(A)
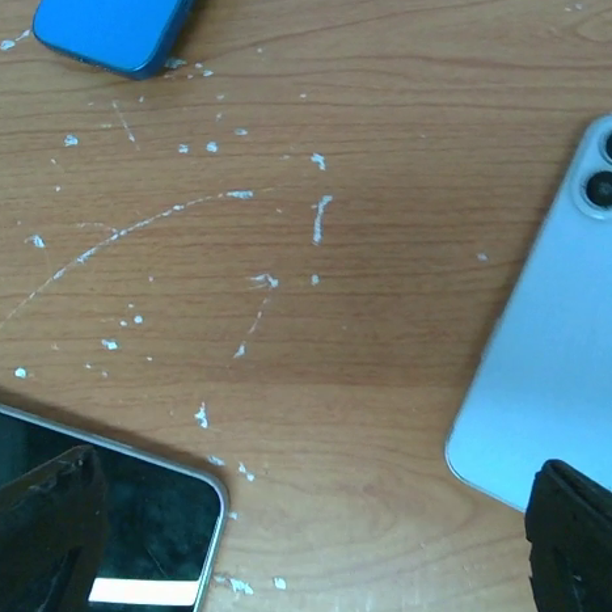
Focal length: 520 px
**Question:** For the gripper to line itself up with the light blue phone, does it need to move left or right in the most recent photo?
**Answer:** Right.

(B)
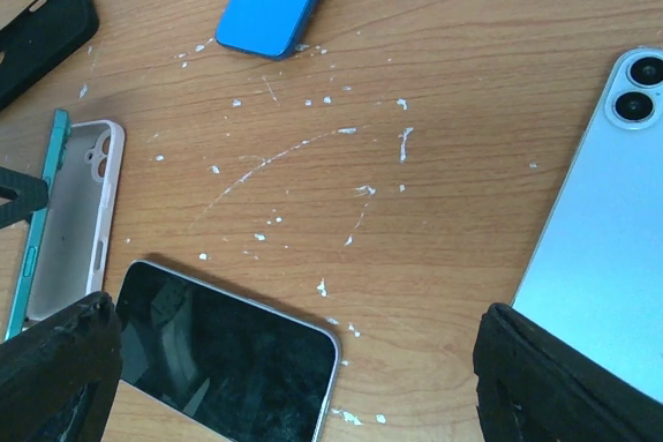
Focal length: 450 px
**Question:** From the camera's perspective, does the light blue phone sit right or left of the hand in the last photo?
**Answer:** Left.

